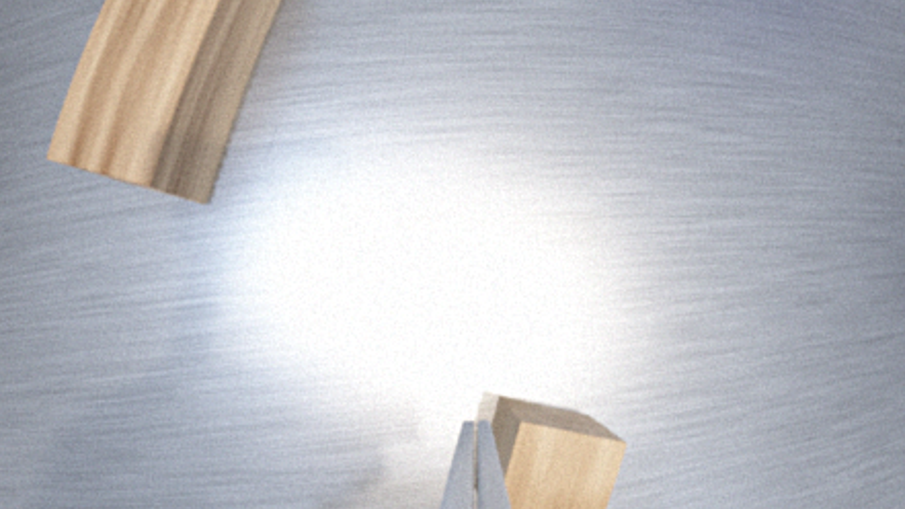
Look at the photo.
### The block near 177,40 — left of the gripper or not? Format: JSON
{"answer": true}

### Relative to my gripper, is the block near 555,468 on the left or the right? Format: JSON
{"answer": "right"}

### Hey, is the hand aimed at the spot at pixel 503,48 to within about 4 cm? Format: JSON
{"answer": false}

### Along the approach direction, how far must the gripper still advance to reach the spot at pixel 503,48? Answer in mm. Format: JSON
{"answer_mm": 121}

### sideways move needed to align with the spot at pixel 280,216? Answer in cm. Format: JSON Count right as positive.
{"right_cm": -6.9}

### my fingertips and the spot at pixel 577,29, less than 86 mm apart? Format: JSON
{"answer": false}

